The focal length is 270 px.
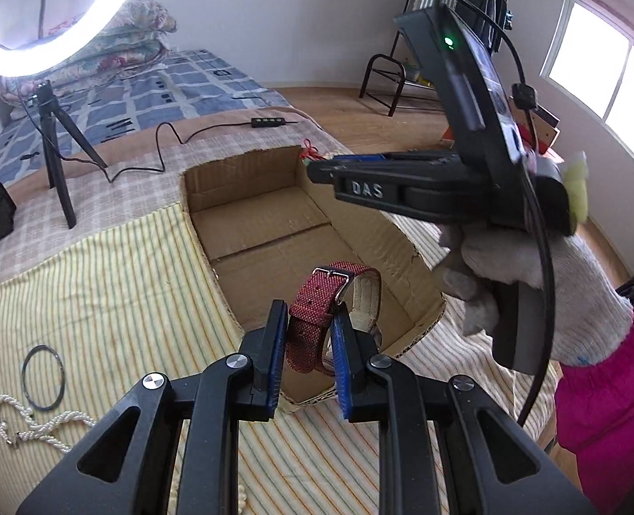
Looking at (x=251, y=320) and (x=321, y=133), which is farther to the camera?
(x=321, y=133)

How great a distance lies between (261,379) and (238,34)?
173.3cm

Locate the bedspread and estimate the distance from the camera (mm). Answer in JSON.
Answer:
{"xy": [97, 297], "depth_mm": 212}

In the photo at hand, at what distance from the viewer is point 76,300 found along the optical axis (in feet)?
0.656

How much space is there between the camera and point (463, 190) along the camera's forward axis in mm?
95

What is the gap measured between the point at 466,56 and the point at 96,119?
2.552ft

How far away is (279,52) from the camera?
4.458 feet

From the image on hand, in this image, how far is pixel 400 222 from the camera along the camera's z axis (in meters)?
0.368

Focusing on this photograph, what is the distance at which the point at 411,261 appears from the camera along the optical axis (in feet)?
0.857

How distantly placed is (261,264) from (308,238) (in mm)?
66

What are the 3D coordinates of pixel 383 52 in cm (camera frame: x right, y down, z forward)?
(56.2, -162.9, 169.5)

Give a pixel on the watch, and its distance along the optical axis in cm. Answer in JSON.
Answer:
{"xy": [311, 320], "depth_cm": 11.2}

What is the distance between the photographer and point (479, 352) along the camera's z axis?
0.851 ft

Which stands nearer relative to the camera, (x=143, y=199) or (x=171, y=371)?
(x=171, y=371)

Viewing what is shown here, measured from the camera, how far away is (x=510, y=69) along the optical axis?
175.2 centimetres

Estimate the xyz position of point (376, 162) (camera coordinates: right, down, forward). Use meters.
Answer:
(0.033, -0.050, 0.138)

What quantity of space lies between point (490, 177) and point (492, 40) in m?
2.375

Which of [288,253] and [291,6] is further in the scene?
[291,6]

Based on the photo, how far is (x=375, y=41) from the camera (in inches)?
61.84
